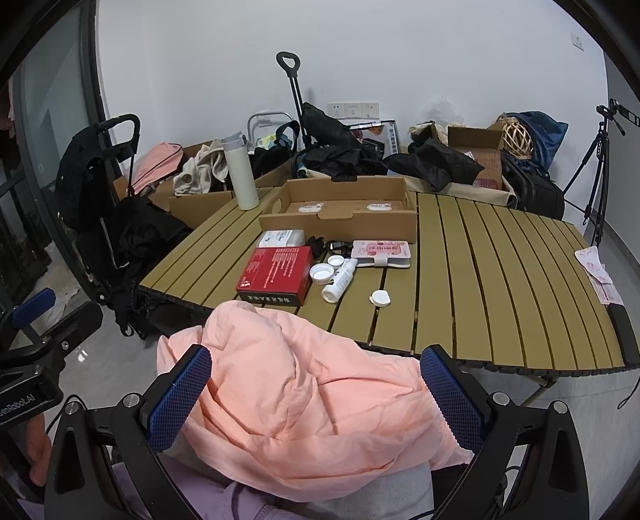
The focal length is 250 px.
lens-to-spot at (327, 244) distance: 49cm
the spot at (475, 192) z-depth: 64cm
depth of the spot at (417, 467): 16cm
